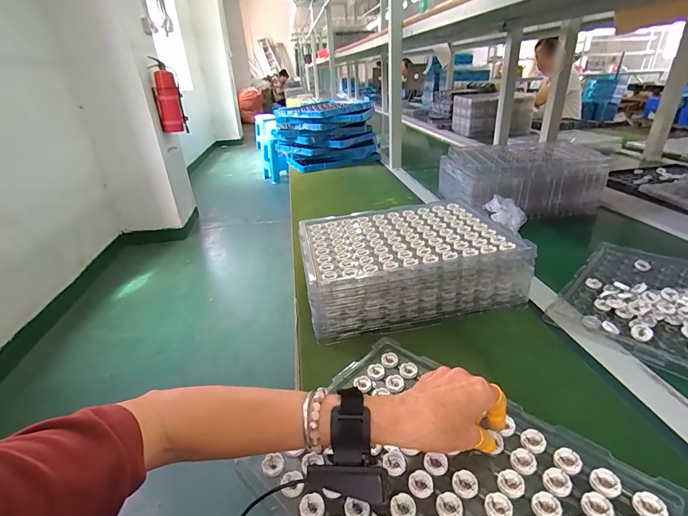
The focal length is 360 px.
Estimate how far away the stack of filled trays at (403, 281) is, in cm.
65.2
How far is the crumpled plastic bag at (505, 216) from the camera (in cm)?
85.6
